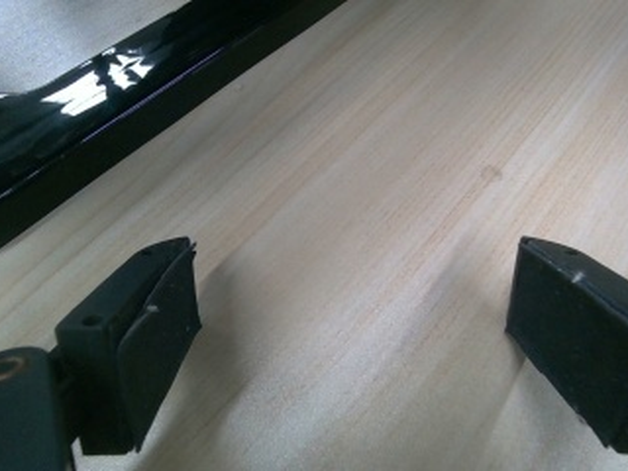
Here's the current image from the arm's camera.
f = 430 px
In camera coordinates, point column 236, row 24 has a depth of 13.9 centimetres.
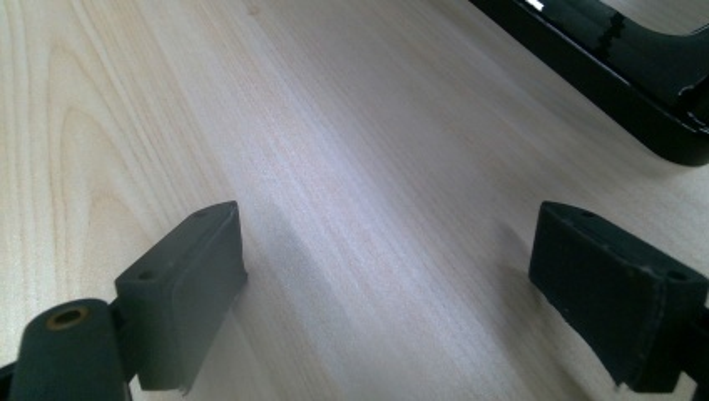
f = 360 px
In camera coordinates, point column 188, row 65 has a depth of 14.4 centimetres.
